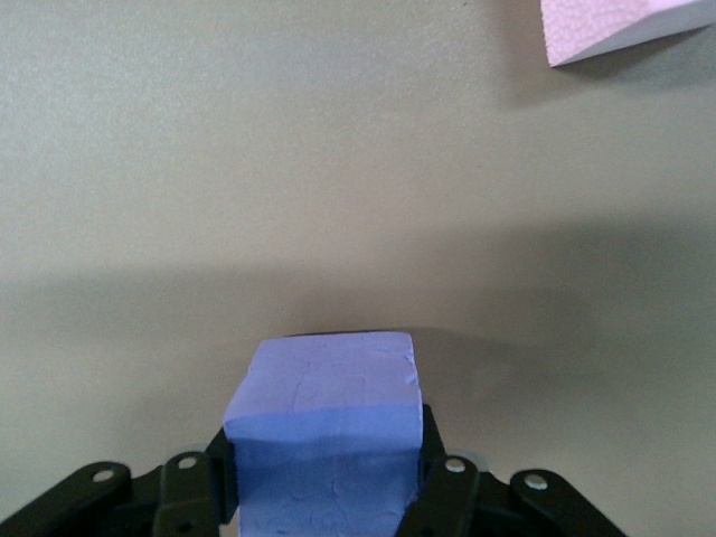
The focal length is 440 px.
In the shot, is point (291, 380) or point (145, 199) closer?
point (291, 380)

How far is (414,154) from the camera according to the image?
167 millimetres

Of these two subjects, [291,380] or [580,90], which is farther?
[580,90]

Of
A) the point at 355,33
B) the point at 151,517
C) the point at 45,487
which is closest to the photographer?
the point at 151,517

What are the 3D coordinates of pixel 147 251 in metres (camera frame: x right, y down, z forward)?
(-0.087, -0.009, 0.175)

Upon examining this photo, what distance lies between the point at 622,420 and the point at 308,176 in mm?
173

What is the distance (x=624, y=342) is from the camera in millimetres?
183

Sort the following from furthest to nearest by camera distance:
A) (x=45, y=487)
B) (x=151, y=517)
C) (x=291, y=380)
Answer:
(x=45, y=487)
(x=291, y=380)
(x=151, y=517)

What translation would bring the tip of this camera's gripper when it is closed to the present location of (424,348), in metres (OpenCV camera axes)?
(0.037, -0.030, 0.020)

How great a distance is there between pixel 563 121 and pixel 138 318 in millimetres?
188

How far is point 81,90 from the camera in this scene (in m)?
0.16

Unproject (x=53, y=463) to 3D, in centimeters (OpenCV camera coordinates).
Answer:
(-14.1, 8.7, 19.7)

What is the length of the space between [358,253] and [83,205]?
4.36 inches

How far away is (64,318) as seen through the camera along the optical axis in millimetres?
181

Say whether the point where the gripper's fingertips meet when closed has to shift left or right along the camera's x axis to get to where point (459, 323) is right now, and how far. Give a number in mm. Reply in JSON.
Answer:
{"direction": "right", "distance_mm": 51}

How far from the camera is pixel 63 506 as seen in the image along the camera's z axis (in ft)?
0.31

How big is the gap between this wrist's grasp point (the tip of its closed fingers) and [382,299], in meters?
0.06

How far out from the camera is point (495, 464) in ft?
0.64

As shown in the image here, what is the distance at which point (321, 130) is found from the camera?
6.47 inches

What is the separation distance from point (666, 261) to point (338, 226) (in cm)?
13.5

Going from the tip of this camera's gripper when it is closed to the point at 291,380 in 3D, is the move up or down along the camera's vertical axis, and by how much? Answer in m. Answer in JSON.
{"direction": "up", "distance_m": 0.029}

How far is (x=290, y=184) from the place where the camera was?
16.9 centimetres

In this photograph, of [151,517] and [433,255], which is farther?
[433,255]

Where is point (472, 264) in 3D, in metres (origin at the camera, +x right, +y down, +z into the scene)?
(0.045, -0.004, 0.177)

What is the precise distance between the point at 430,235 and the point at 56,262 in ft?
0.50

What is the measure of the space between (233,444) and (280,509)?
0.02m

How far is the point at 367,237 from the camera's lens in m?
0.17
